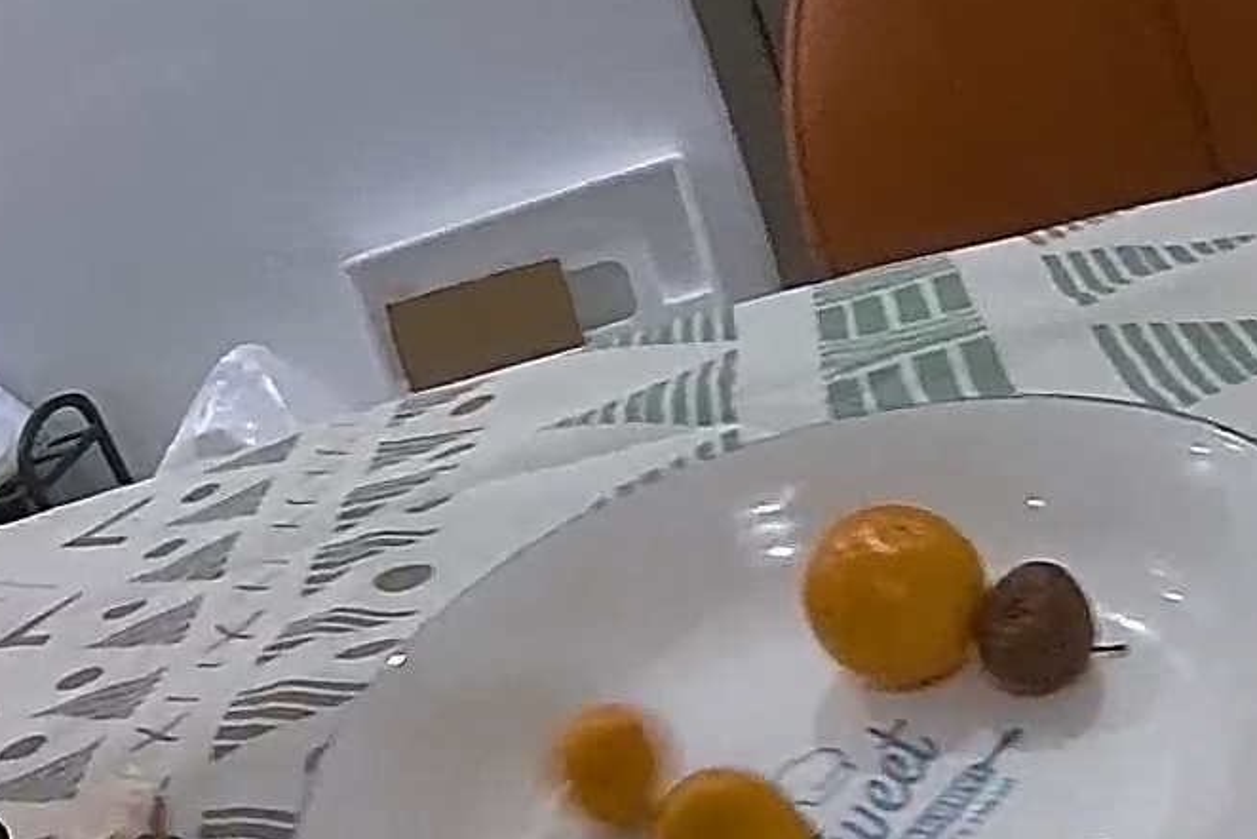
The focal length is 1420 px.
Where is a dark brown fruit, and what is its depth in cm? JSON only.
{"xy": [1035, 630], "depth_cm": 27.2}
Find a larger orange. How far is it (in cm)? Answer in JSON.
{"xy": [892, 596], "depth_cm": 28.6}
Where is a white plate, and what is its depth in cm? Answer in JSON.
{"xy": [1250, 516], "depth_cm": 25.9}
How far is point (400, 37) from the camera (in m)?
1.71
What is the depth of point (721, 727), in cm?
30.6
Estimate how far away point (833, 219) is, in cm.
69.1
